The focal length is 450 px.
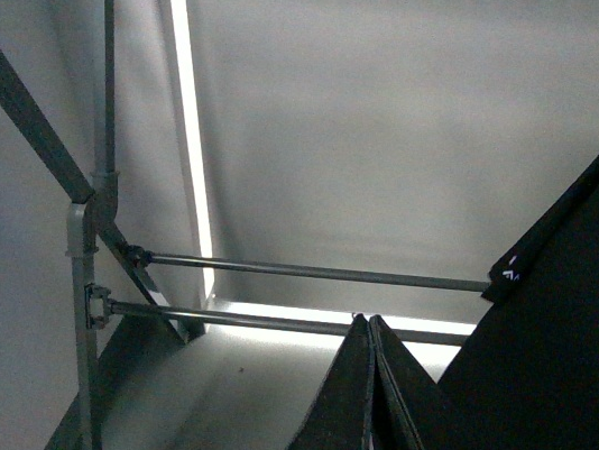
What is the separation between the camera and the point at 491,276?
611 millimetres

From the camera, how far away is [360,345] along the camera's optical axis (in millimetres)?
85

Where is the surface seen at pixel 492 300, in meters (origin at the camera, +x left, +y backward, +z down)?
(-0.270, -0.607, 0.105)

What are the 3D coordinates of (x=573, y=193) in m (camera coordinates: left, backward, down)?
(-0.329, -0.522, -0.038)

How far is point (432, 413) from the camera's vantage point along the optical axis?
0.068 metres

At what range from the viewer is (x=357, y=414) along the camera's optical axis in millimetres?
68

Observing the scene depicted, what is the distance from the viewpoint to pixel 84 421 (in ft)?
3.421

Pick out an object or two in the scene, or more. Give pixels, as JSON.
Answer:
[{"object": "shirt", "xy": [577, 340]}]

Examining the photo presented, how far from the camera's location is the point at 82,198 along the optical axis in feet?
2.769

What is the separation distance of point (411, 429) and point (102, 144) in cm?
90.9

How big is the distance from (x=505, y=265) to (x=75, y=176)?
0.714m

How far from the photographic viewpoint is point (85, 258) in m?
0.866

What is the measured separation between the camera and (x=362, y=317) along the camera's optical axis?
0.097 m
